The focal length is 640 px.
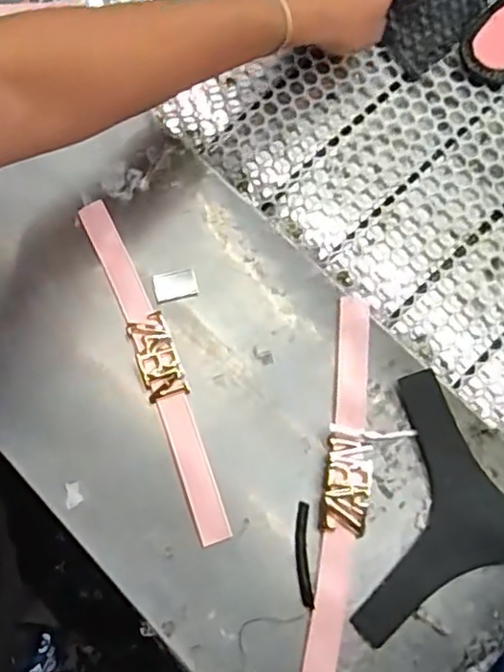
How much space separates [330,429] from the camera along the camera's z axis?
1.410ft

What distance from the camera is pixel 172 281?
45.7 cm

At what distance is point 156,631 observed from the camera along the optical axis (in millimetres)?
391

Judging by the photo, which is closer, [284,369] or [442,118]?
[284,369]

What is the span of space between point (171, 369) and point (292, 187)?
0.182 metres

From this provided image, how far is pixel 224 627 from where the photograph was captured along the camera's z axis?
0.397m

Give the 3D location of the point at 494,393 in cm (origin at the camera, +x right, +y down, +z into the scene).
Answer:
(17.1, 4.2, 47.8)

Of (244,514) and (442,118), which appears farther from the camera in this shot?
(442,118)

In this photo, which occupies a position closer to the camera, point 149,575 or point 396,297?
point 149,575

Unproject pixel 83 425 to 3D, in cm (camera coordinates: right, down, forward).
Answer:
(-11.6, 6.1, 42.5)

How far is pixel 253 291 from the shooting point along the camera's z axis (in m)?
0.457

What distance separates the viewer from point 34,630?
450mm

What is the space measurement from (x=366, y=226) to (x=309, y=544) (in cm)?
24.2

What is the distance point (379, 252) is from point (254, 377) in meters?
0.144

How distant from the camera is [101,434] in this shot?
0.425 meters

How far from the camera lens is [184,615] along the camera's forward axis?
1.300 ft

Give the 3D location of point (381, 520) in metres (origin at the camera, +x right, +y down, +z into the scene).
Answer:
(0.082, 0.121, 0.424)

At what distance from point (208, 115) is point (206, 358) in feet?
0.688

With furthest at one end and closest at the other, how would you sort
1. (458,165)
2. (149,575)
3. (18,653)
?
(458,165)
(18,653)
(149,575)

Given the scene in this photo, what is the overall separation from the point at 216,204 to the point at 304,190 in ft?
0.268

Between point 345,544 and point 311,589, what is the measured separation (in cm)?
3.6

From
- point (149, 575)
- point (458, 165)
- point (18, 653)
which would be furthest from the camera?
point (458, 165)

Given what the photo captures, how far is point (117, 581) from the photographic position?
15.69 inches
